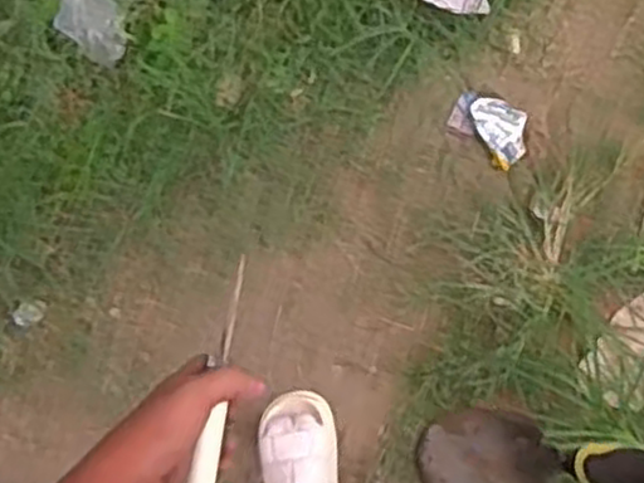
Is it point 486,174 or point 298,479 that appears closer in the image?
point 298,479

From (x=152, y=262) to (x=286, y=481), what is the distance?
40.6 centimetres

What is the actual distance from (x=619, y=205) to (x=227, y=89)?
25.73 inches

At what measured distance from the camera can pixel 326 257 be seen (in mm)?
1384

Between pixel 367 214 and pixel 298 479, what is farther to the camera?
pixel 367 214

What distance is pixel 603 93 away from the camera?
145.7 cm

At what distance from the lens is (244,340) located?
1.344 m

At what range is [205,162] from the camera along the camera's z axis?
142.1 centimetres

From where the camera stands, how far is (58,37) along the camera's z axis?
1.506m

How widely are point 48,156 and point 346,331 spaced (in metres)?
0.521

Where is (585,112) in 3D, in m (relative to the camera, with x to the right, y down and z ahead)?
(0.430, -0.211, 1.438)

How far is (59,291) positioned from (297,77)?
0.502m

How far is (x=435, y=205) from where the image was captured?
4.537 feet

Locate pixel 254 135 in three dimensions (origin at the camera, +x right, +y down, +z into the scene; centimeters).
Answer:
(-10.7, -17.0, 144.1)

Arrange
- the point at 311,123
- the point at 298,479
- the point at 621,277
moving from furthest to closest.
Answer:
the point at 311,123 > the point at 621,277 > the point at 298,479

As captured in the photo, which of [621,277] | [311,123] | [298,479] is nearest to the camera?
[298,479]

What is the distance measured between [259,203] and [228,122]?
0.477ft

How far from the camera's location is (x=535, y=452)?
581 millimetres

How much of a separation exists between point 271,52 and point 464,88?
0.325 metres

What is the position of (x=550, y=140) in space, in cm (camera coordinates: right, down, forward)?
(36.8, -16.3, 142.3)

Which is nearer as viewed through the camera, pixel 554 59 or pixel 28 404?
pixel 28 404

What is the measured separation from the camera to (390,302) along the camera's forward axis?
4.471 feet

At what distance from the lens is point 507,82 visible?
1.493 m
